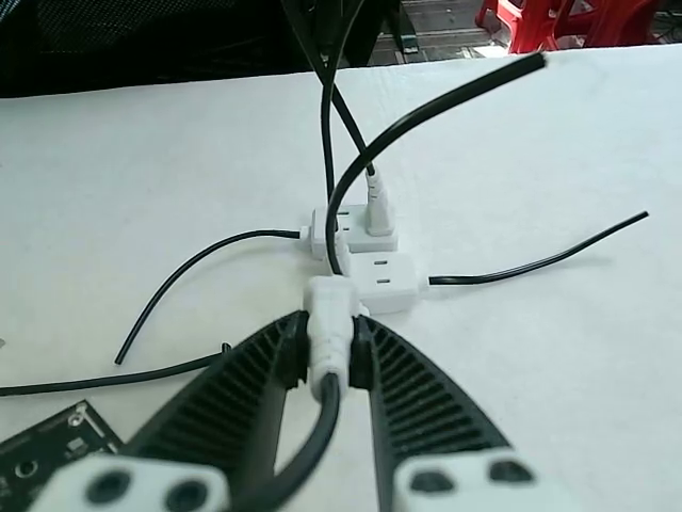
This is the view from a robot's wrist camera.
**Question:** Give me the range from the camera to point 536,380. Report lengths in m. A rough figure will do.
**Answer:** 0.23 metres

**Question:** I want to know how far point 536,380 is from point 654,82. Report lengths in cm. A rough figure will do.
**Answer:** 27 centimetres

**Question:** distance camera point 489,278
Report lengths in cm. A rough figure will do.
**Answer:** 27 centimetres

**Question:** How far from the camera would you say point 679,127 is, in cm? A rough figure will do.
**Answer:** 33 centimetres

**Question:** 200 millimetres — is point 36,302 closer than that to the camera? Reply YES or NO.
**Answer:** NO

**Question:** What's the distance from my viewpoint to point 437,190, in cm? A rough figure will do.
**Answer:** 31 centimetres

